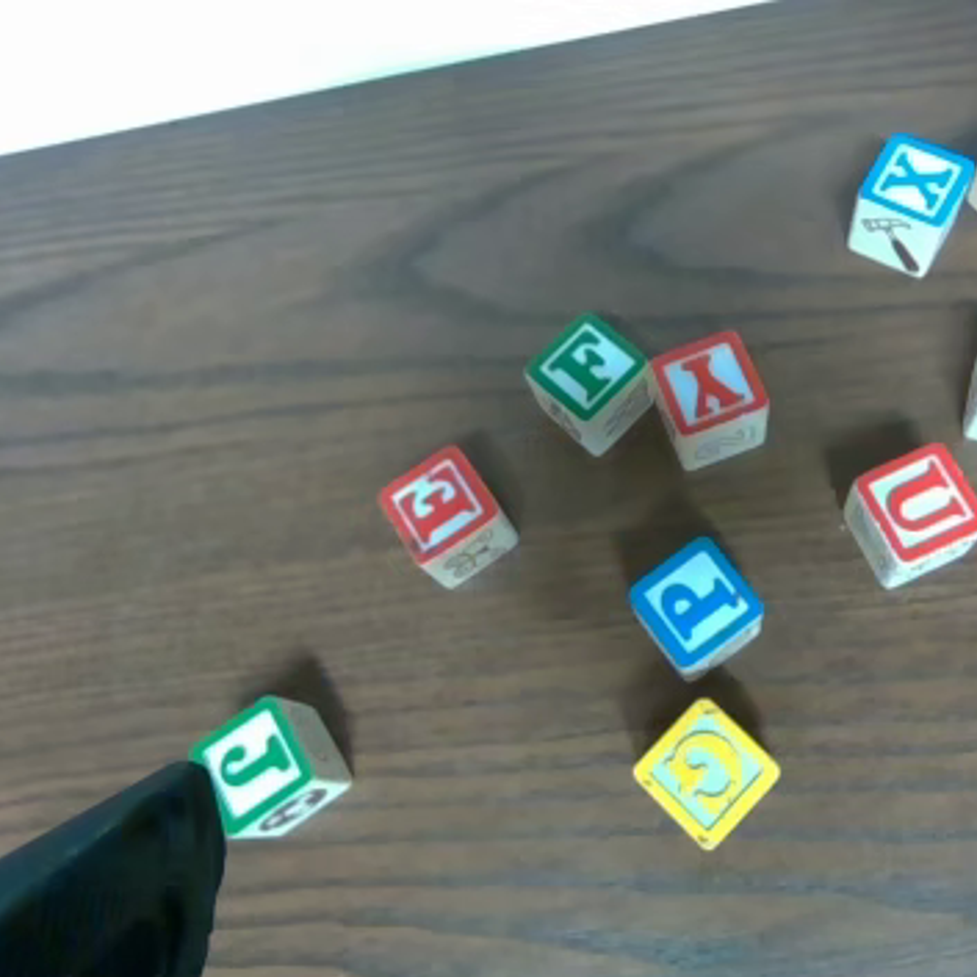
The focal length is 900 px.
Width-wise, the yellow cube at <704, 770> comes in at 1.2 in.
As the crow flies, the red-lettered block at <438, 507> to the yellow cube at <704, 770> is 4.4 in.
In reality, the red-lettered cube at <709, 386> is 1.3 in wide.
